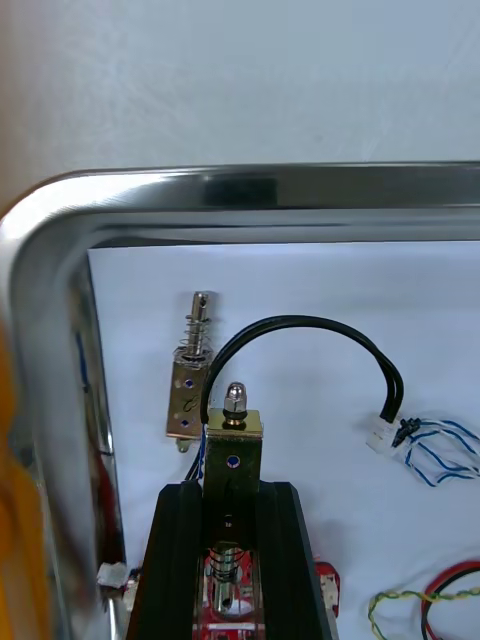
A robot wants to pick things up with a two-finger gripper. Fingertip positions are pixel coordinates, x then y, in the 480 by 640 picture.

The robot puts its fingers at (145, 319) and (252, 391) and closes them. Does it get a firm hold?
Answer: Yes

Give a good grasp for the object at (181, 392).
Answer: [[147, 340], [249, 388]]

